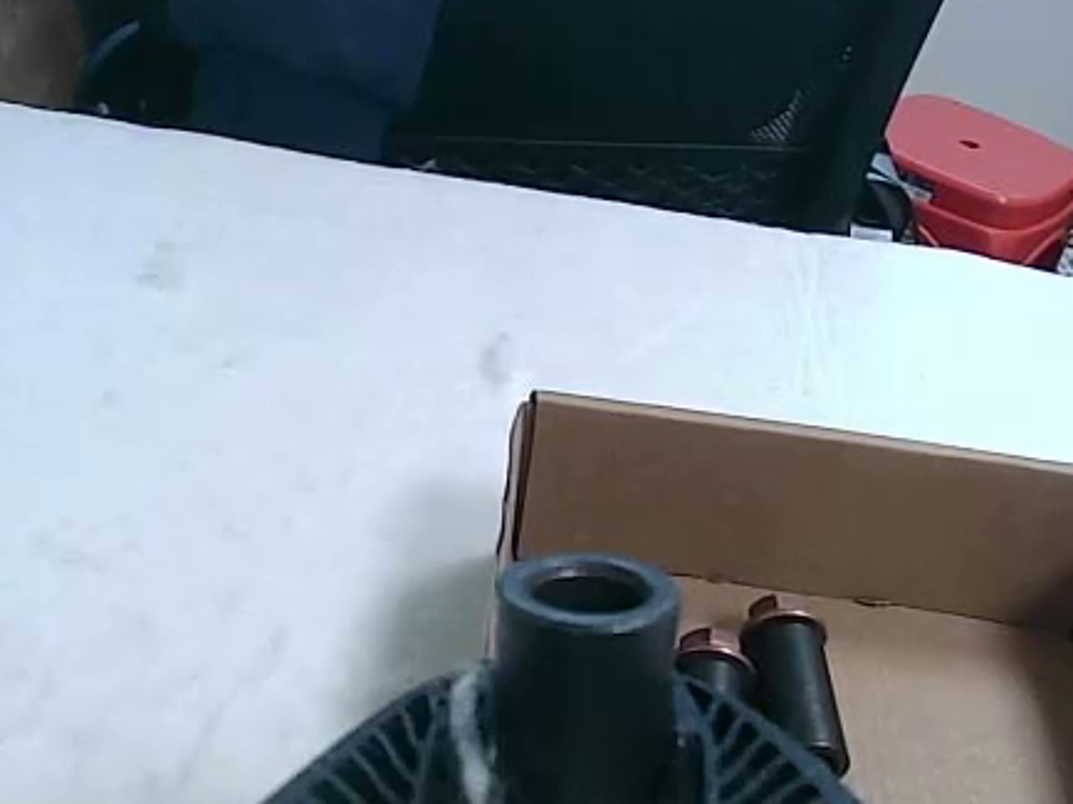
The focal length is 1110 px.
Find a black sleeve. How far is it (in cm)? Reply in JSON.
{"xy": [587, 641], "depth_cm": 11.2}
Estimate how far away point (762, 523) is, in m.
0.281
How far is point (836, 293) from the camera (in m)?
0.424
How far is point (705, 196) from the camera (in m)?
0.716
